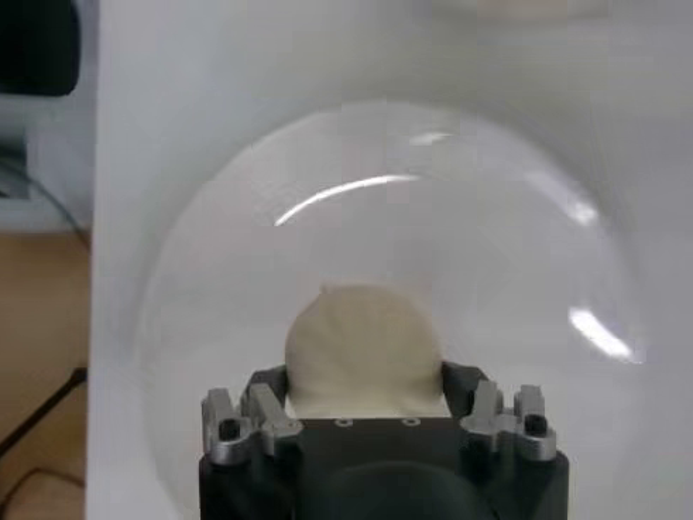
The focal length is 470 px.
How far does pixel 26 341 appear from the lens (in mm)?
992

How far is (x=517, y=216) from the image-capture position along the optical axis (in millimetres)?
298

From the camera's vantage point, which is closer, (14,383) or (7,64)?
(7,64)

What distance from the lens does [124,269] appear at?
0.961 feet

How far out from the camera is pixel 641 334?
1.023 ft

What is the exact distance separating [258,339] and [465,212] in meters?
0.15

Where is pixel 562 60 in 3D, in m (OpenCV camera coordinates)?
(0.145, -0.134, 0.313)

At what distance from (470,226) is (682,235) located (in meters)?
0.15

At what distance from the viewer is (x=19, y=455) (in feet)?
3.27

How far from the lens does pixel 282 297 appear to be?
295 mm

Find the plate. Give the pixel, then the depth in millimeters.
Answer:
(242, 212), 279 millimeters

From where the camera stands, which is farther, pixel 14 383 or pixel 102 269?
pixel 14 383

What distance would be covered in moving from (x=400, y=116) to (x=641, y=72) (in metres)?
0.18

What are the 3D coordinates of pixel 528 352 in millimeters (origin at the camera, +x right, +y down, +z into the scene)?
(122, 62, 309)

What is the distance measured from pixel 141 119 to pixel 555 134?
270 millimetres

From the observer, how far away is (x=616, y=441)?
0.31 metres

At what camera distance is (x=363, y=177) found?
11.38 inches

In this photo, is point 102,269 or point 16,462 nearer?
point 102,269
